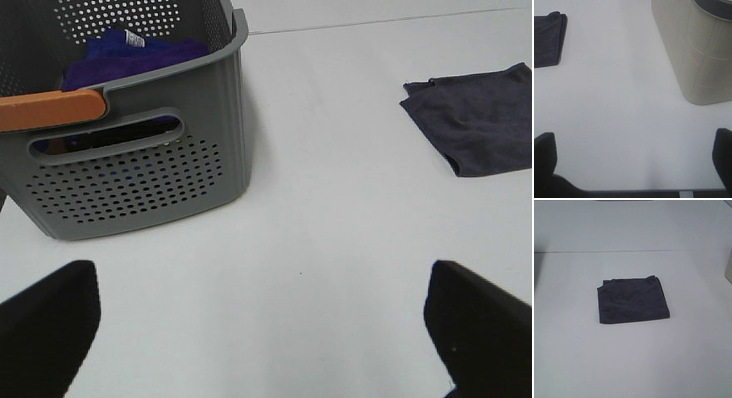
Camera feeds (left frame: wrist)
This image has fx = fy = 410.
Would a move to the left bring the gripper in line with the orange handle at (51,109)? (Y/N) Y
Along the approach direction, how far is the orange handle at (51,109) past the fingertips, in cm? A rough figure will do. 16 centimeters forward.
